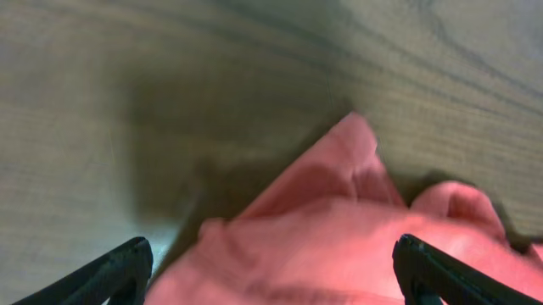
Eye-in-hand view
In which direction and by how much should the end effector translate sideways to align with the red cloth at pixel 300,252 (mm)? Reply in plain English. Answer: About 16 mm right, I think.
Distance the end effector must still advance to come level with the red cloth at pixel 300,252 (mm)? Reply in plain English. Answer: 42 mm ahead.
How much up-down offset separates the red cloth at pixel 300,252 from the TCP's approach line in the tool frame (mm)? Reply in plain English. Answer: The red cloth at pixel 300,252 is 45 mm down.
